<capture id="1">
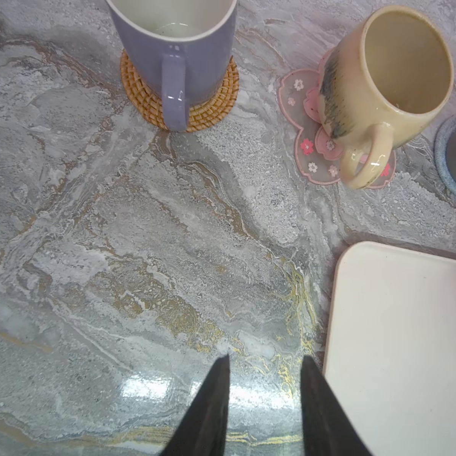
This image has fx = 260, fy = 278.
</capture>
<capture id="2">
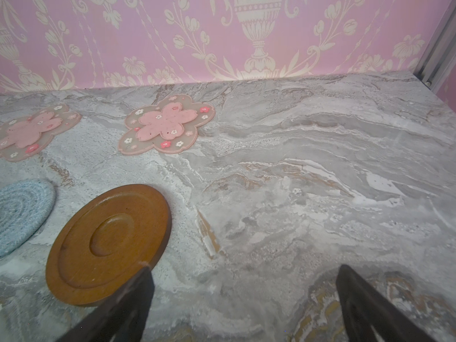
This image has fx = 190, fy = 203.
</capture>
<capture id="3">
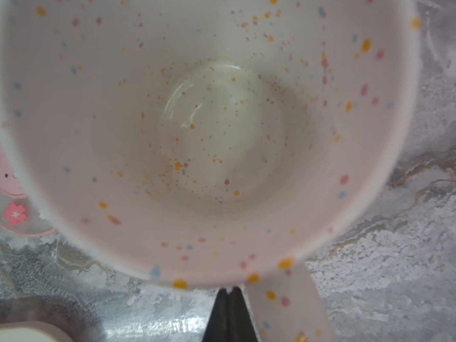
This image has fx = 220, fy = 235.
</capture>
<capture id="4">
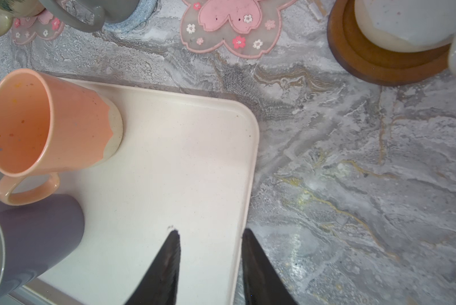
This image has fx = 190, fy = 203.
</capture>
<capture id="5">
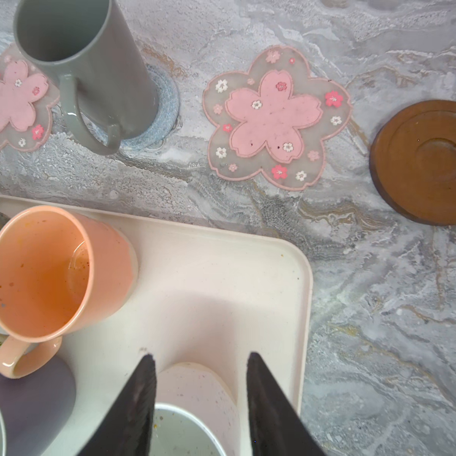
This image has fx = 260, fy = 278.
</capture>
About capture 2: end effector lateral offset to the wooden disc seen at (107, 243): 0.130 m to the left
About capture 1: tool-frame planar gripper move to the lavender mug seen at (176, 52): 0.056 m to the left and 0.106 m up
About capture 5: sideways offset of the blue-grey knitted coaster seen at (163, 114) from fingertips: 0.036 m to the left
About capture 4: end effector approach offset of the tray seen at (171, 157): 0.130 m
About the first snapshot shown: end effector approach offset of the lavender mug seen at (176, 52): 0.136 m
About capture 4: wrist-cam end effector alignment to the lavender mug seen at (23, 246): 0.178 m to the left and 0.089 m down
